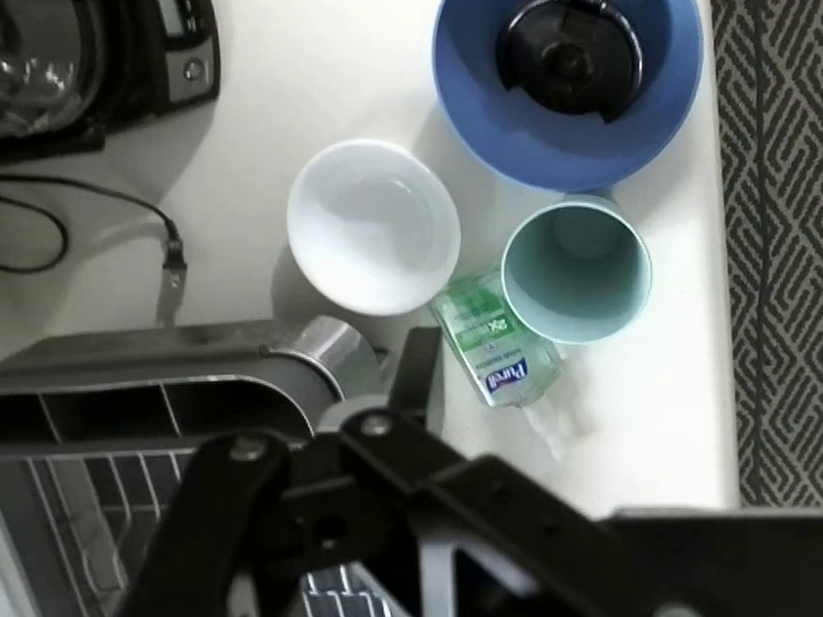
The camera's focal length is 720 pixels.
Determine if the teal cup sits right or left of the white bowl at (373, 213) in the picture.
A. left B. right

B

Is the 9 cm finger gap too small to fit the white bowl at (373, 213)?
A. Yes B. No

A

